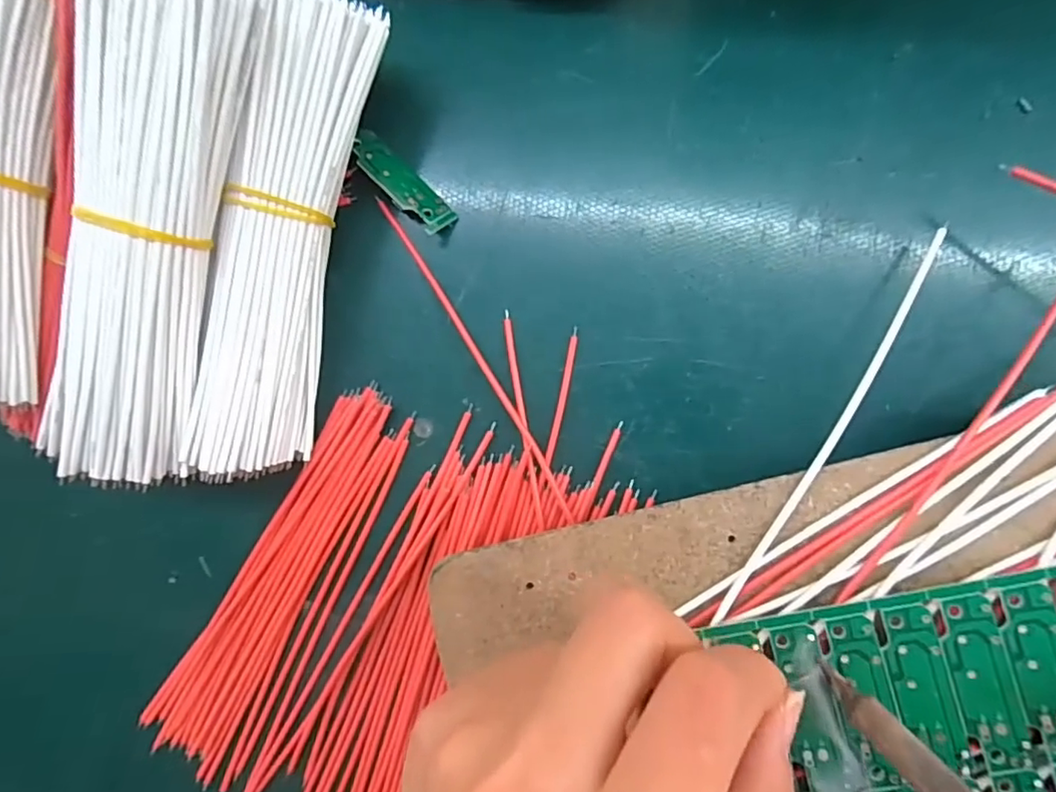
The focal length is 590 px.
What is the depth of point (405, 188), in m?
0.202
